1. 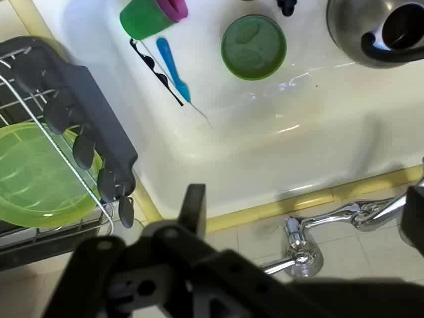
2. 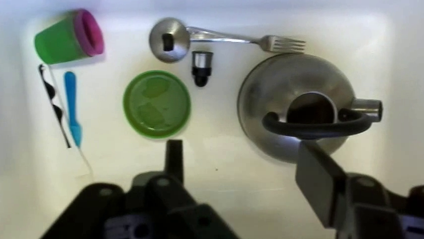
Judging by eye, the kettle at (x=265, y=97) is 60 centimeters from the camera.
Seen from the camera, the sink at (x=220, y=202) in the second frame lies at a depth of 71 centimeters.
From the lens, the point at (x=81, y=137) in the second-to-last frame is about 51 centimeters away.
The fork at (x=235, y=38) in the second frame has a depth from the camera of 65 centimeters.
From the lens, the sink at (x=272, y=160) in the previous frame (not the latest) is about 78 centimeters away.
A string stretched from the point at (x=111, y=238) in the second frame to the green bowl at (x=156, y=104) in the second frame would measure 53 centimeters.
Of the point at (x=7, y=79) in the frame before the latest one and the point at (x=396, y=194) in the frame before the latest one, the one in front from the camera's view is the point at (x=7, y=79) in the frame before the latest one.
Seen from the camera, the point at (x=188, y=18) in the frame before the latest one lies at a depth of 67 centimeters.
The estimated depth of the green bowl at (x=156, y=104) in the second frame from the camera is 64 centimeters.
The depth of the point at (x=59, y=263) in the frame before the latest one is 79 centimeters.
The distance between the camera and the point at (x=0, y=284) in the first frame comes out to 83 centimeters.
